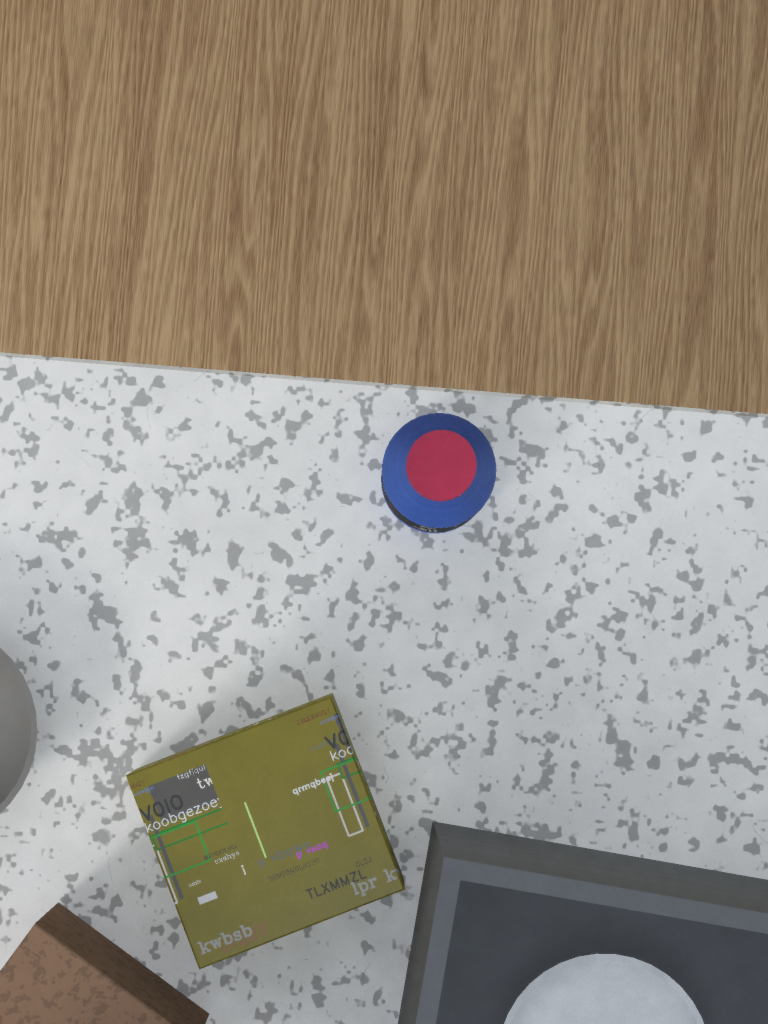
**Question:** Measure the box at (266, 831) to the bottle at (437, 473), straight line. Answer in cm.
**Answer:** Approx. 18.3 centimeters.

**Question:** which one is more distant point (549, 152) or point (68, 426)
**Answer:** Point (549, 152).

**Question:** How do point (59, 208) and point (181, 883) compare, which is closer to the camera?
**Answer:** Point (181, 883).

**Question:** Say whether the bottle at (437, 473) is located less than 50 centimeters from the camera that shot this. Write 1 for yes and 0 for no.
**Answer:** 0

**Question:** Can you estimate how far point (682, 765) is from point (59, 208) (cm)?
**Answer:** Approx. 83.1 centimeters.

